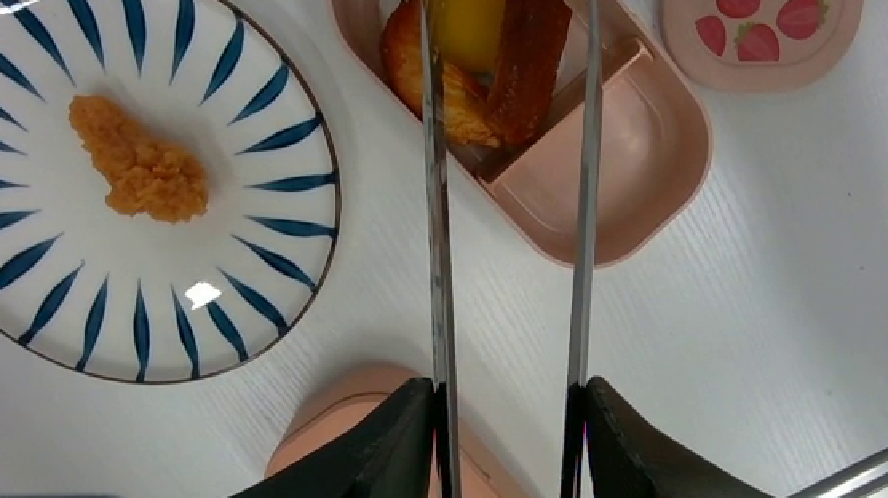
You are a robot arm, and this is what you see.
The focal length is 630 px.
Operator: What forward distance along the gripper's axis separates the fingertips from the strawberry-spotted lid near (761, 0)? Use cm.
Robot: Still 23.2cm.
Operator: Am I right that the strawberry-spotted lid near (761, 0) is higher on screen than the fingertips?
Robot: Yes.
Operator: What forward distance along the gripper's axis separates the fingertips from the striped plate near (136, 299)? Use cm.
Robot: Still 13.1cm.
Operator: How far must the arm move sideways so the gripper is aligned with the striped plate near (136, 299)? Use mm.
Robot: Roughly 193mm left for the striped plate near (136, 299).
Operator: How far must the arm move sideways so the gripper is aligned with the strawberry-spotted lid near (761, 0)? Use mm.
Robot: 124mm right or so.
